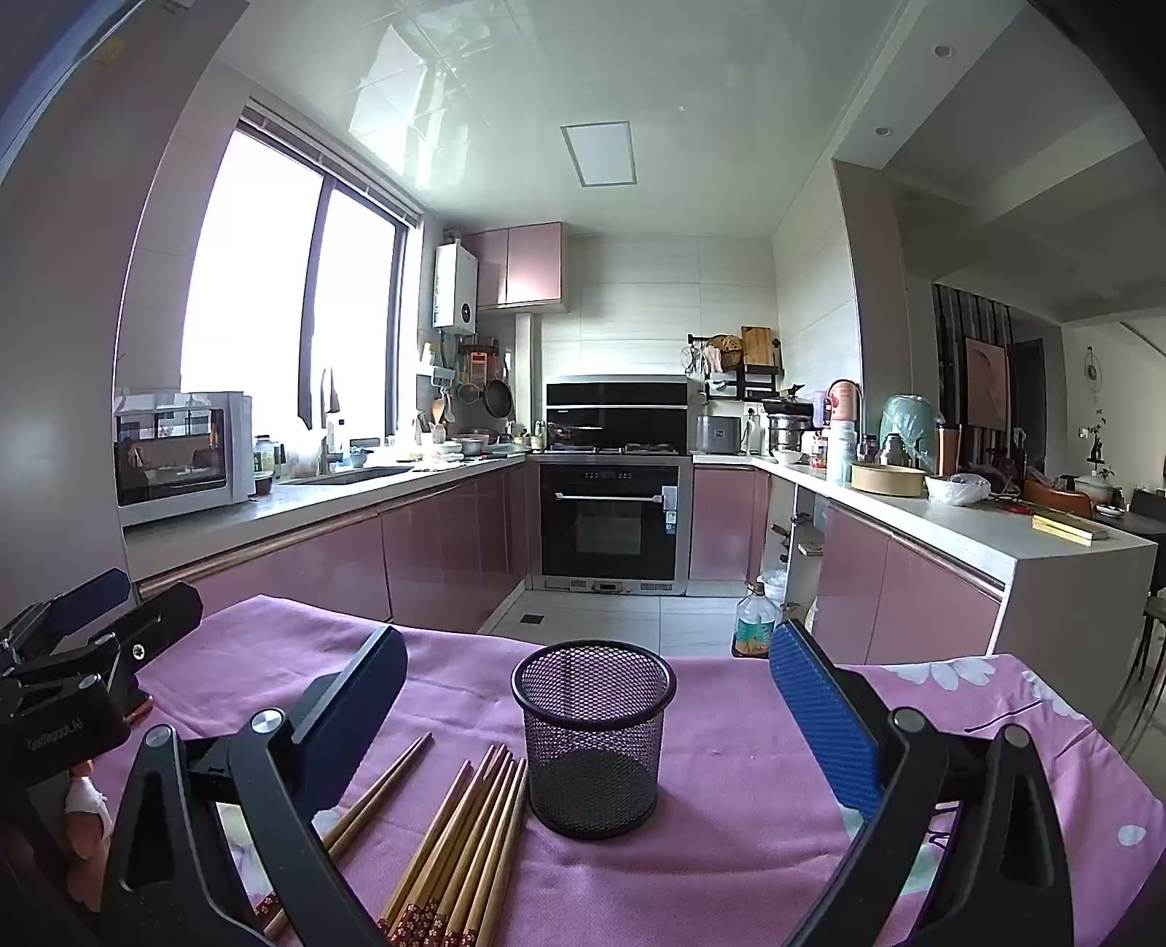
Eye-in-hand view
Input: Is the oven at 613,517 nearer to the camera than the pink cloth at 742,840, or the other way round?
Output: The nearer one is the pink cloth.
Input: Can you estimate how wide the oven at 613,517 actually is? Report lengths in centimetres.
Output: It measures about 81.7 centimetres.
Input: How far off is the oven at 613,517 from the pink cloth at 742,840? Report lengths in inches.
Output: Best guess: 87.0 inches.
